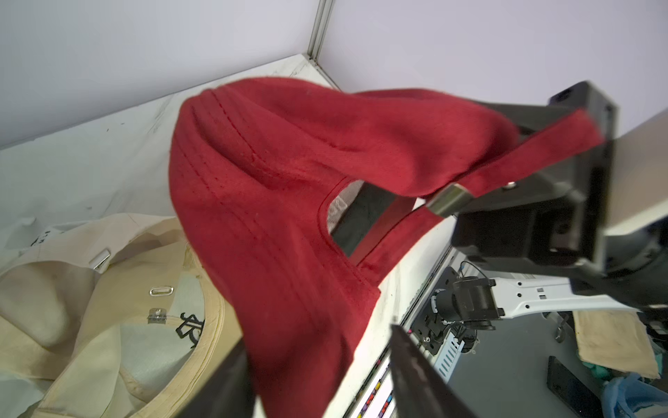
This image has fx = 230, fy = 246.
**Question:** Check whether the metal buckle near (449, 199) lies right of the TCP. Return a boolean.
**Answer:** True

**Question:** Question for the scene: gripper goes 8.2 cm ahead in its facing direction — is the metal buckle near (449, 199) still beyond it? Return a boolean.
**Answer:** False

